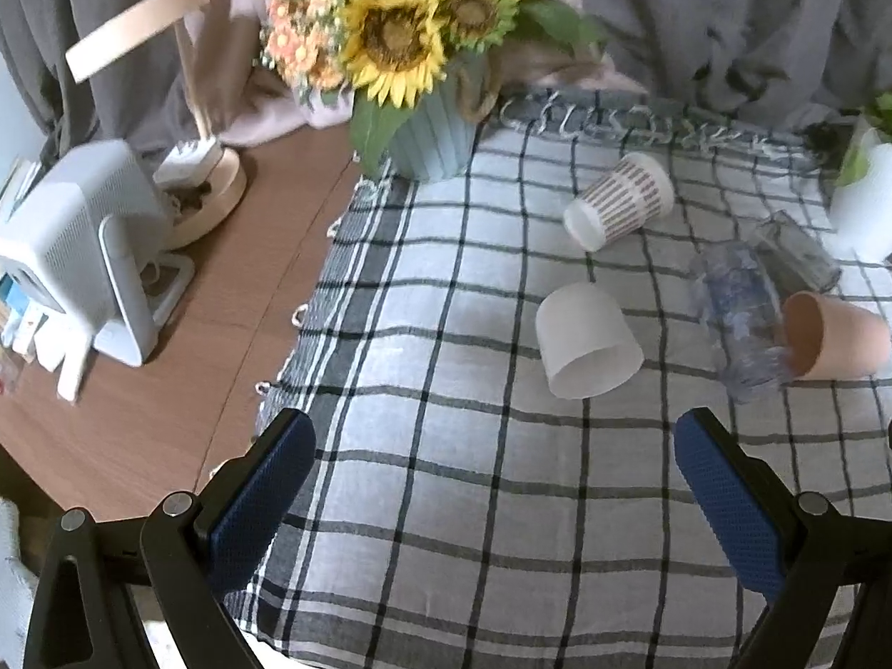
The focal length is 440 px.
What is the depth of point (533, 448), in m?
0.29
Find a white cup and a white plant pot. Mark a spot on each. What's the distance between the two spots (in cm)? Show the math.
White cup: pixel (589, 348), depth ≈ 26.9 cm
White plant pot: pixel (858, 219), depth ≈ 38.7 cm
Gap across the image ≈ 39.6 cm
Depth gap = 38.7 − 26.9 = 11.8 cm
Distance = √(gap across the image² + depth gap²) = √(39.6² + 11.8²) = 41.3 cm
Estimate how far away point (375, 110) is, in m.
0.33
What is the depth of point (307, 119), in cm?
58.6
